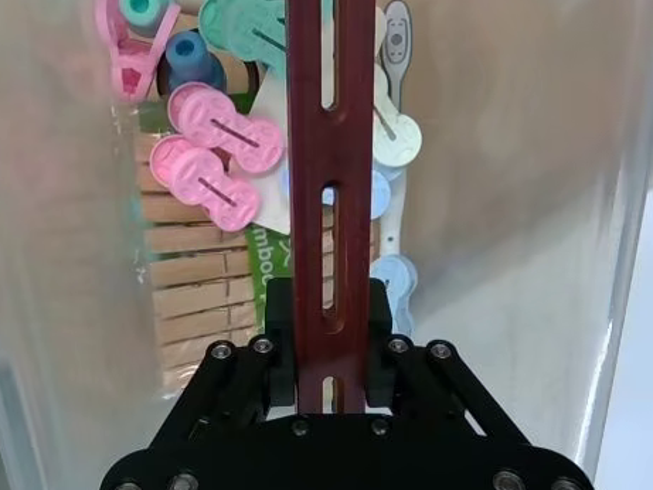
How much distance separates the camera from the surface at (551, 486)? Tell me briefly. I'd say 11.1 centimetres.
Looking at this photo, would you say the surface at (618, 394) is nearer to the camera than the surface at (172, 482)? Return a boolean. false
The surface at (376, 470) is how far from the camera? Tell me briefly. Maybe 11.3 centimetres.
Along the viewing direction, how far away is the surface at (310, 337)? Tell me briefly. I'd say 15.6 centimetres.
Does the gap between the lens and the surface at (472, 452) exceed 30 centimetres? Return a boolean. false
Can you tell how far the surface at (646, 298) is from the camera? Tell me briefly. It's about 42.6 centimetres away.
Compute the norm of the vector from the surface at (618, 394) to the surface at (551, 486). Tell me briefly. Approximately 38.6 centimetres.
